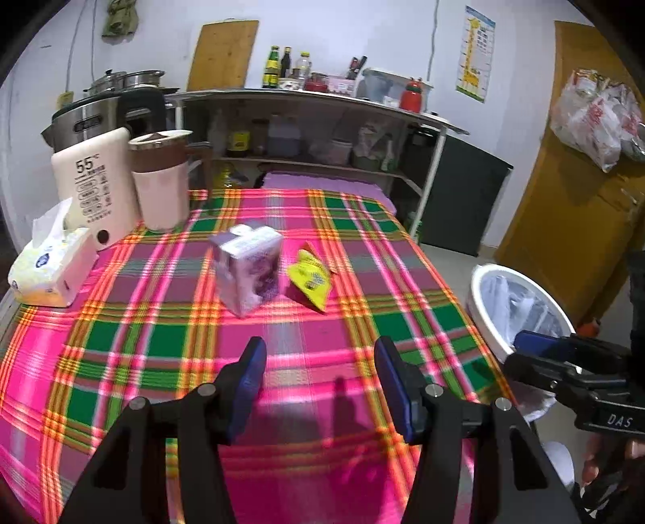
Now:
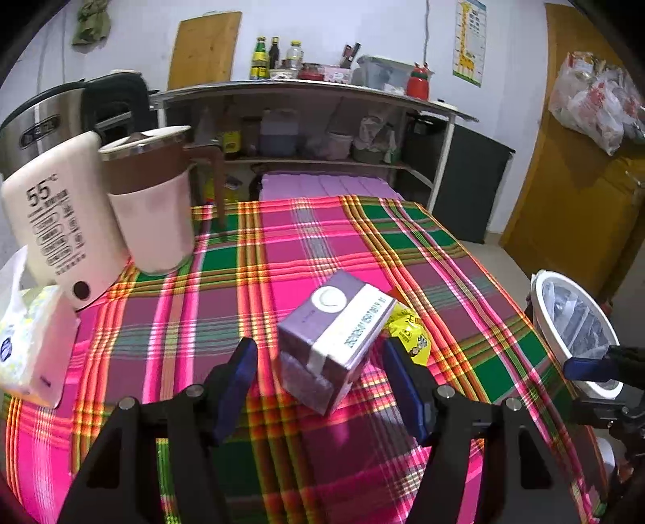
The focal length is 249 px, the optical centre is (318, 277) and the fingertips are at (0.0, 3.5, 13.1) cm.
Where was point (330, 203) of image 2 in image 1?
[297, 194]
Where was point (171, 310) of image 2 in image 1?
[164, 252]
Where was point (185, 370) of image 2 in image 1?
[163, 284]
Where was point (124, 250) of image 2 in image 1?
[138, 213]
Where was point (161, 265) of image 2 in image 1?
[162, 225]
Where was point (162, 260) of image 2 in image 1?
[164, 221]
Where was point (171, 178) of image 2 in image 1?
[175, 165]
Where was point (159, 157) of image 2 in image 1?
[169, 151]
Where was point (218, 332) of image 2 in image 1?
[189, 265]
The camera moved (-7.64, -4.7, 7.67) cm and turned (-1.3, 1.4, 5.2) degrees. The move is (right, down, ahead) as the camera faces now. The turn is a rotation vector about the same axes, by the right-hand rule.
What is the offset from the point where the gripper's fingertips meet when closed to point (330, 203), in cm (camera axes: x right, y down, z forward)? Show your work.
In image 1: (297, 194)
Lens distortion: small
Without the rotation = (297, 194) rotated by (1.3, -1.4, -5.2) degrees = (283, 190)
Parallax in x = 283 - 330 = -47 px
Pixels from centre = 283 - 318 = -35 px
Depth = (focal length * move right - pixels from centre * move ahead) / parallax = (249 * (-7.64) - (-35) * 7.67) / (-47) = (-1902.36 - (-268.45)) / (-47) = -1633.91 / (-47) = 34.8 cm
Right of the camera: about 1.6 cm
Down from the camera: about -10.6 cm
Offset = (right, down, depth) - fingertips = (1.6, -10.6, 34.8) - (0.0, 3.5, 13.1) = (1.6, -14.1, 21.7) cm
Between the fingers? no
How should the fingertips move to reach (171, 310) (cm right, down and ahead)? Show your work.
In image 1: (164, 252)
Lens distortion: too large to triangulate
Estimated depth: about 18.3 cm
Right of the camera: about -12.5 cm
Down from the camera: about 2.8 cm
Offset = (right, down, depth) - fingertips = (-12.5, 2.8, 18.3) - (0.0, 3.5, 13.1) = (-12.5, -0.7, 5.2) cm
Between the fingers? no
